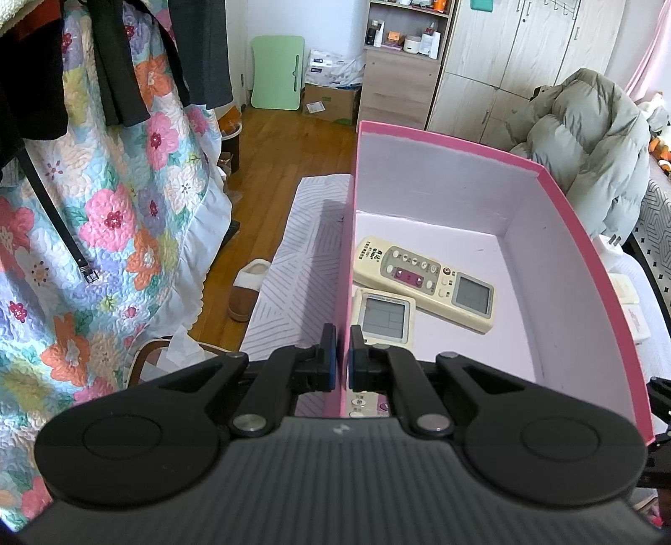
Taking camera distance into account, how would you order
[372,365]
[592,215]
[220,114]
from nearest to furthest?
[372,365], [592,215], [220,114]

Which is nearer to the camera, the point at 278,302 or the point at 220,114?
the point at 278,302

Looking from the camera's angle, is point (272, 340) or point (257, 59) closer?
point (272, 340)

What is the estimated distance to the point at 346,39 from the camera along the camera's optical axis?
1.748 m

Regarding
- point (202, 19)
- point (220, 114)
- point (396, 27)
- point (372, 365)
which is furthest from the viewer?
point (396, 27)

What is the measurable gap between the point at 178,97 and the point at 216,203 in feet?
1.335

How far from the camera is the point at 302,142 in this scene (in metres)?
1.866

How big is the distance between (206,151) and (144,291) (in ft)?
1.811

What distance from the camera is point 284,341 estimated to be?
233mm

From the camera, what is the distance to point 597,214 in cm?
66.8

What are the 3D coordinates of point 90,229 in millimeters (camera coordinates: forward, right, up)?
(511, -528, 64)

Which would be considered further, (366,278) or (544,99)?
(544,99)

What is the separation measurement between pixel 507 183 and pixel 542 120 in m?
0.956

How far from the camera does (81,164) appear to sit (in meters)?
0.429

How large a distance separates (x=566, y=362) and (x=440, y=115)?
195.4 centimetres

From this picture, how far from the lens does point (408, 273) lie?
0.904ft

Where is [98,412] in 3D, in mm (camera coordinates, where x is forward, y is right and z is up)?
(52, -58, -37)

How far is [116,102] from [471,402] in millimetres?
824

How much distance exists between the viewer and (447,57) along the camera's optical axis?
1.506 m

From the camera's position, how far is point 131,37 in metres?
0.516

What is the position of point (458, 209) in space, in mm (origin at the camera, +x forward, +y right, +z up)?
(331, 135, 56)

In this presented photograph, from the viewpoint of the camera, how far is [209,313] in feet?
3.470

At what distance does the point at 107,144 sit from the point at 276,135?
4.972 ft
